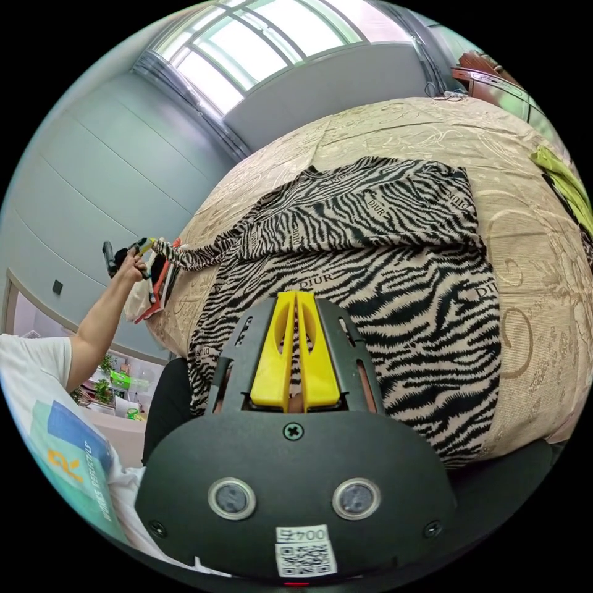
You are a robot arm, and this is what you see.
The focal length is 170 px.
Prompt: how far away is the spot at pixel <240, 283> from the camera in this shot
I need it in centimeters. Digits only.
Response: 42.3

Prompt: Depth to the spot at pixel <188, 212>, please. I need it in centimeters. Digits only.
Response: 183.3

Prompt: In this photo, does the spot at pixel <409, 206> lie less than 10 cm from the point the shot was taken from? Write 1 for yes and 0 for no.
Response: 0

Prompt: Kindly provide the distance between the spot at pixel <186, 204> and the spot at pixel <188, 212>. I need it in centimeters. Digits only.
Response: 11.9

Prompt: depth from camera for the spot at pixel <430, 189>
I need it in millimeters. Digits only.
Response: 241

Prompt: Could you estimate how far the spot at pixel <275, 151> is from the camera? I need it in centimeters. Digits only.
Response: 101.4

